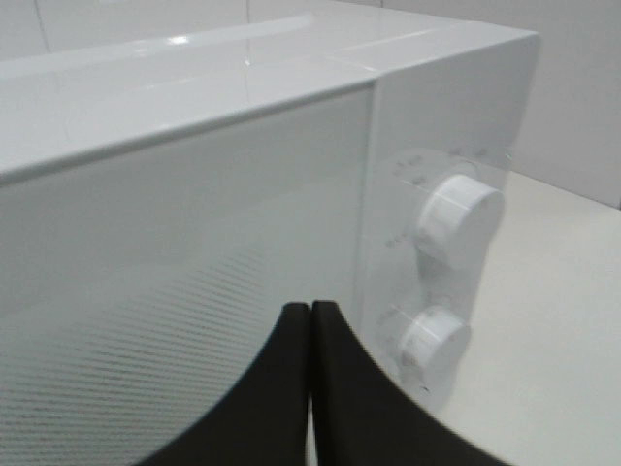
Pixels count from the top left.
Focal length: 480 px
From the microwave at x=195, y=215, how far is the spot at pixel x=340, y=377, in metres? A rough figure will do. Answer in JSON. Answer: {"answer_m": 0.08}
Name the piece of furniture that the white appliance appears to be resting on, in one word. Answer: Table
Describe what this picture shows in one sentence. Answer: A dark gripper points toward a white, box-shaped appliance with two round knobs, set on a pale surface.
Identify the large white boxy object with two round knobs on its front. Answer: It looks like a white microwave.
